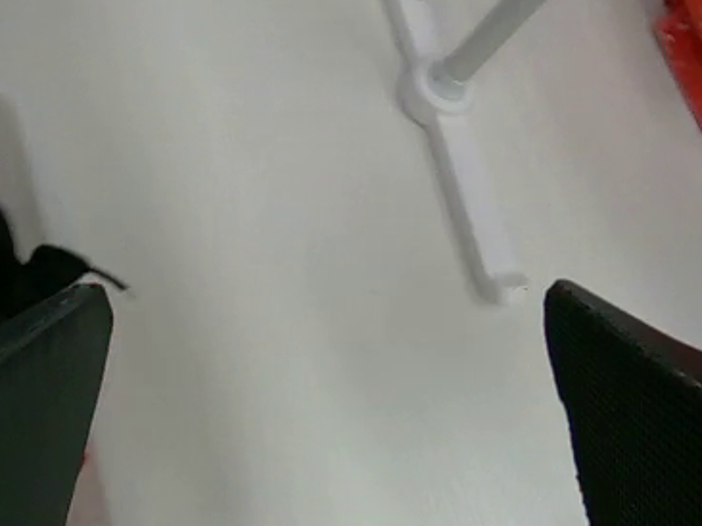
Compute the depth of pixel [394, 66] in camera coordinates. Give it in mm. Roughly is fine. Just the number.
630

If you measured straight from pixel [236, 235] to pixel [380, 185] with a ruler, what would you get? Give it in mm. Roughly is fine. Just the number.
122

distance from camera to pixel [10, 114]? Give it in mm. Roughly is fine. Just the number.
531

Camera-to-pixel [236, 235] range? Give it in mm. Roughly is fine. Just the number.
546

What's nearer the camera in this picture, pixel [624, 116] or pixel [0, 233]?
pixel [0, 233]

Based on this photo, what's the distance between pixel [394, 66] and pixel [624, 116]? Give it in mm. Roughly is fine. Just the number.
215

